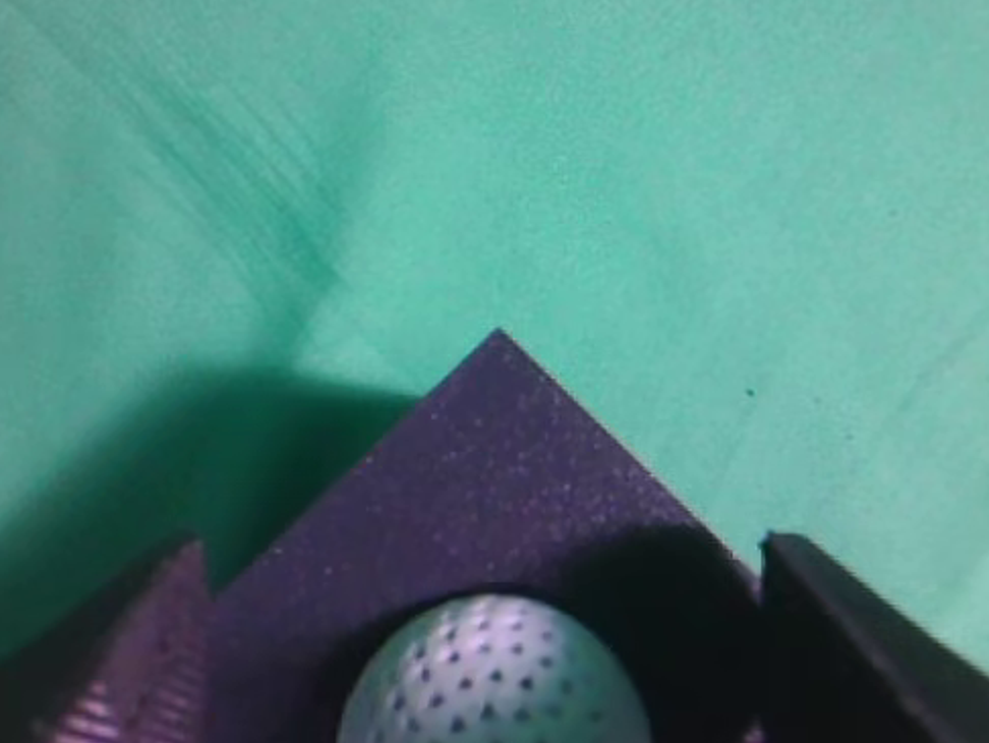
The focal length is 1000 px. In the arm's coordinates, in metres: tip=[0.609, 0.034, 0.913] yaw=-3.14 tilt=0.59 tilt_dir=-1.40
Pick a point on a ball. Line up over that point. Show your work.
Ball: at (497, 721)
Where the gripper would land: (488, 518)
Offset right in the image ≈ 0.002 m
Offset up in the image ≈ -0.023 m
Image right, in the arm's axes = (cos(yaw), sin(yaw)) = (cos(-3.14), sin(-3.14)) = (-1.000, -0.002)
Image up, in the arm's axes = (-sin(yaw), cos(yaw)) = (0.002, -1.000)
Move = offset right × image right + offset up × image up = 0.002 × (-1.000, -0.002) + (-0.023) × (0.002, -1.000) = (-0.002, 0.023) m
Target = tip + move = (0.609, 0.034) + (-0.002, 0.023) = (0.607, 0.057) m
Length of the move = √((-0.002)² + 0.023²) = 0.023 m
Lined up already (within 0.02 m)? 0.023 ≥ 0.02, so no
